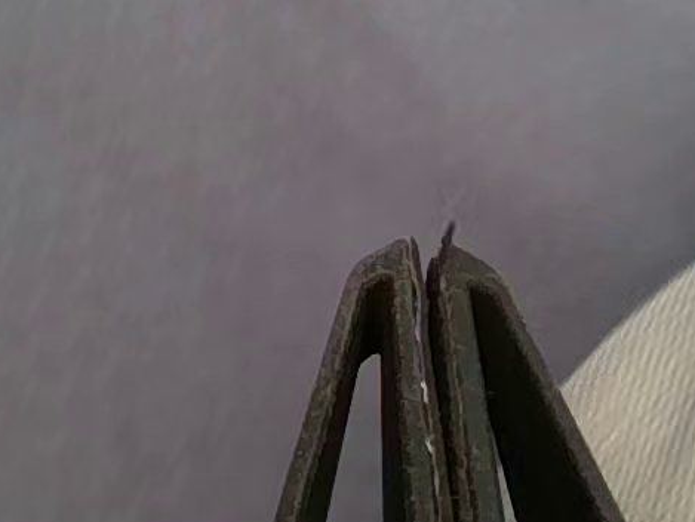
### How far is the spot at pixel column 94, row 175 from me, looking through this camera? No need to be exact.
around 6 inches

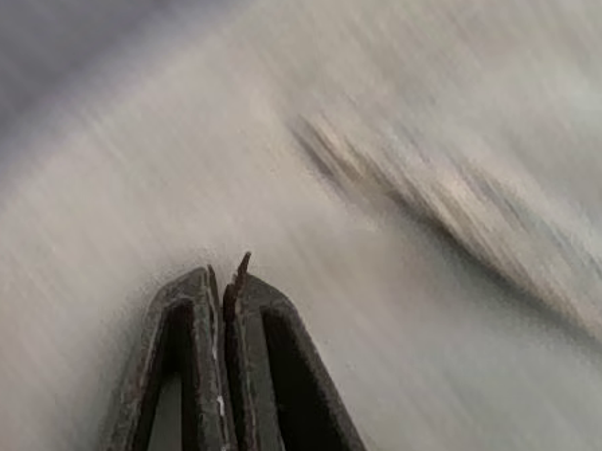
### How far is the spot at pixel column 39, row 71 from me, looking through this camera? No need to be exact.
around 6 inches

